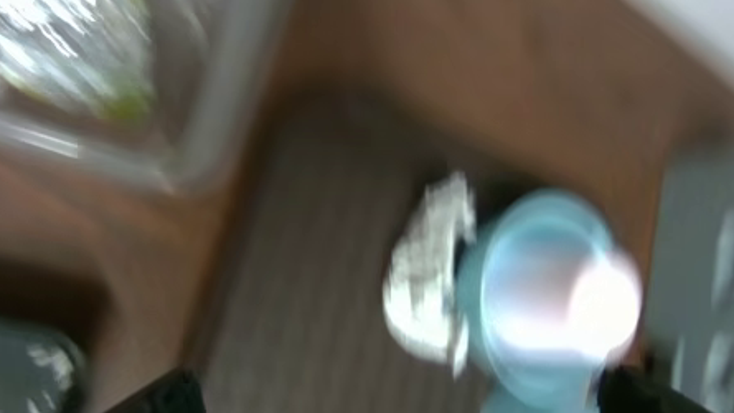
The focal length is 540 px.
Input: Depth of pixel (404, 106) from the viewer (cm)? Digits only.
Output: 35.4
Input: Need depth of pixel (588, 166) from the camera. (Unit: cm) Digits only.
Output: 42.4
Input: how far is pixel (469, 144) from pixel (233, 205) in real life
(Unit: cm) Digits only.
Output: 16.9
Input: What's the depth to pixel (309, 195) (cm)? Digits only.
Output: 31.9
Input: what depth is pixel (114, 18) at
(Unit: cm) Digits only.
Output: 25.0
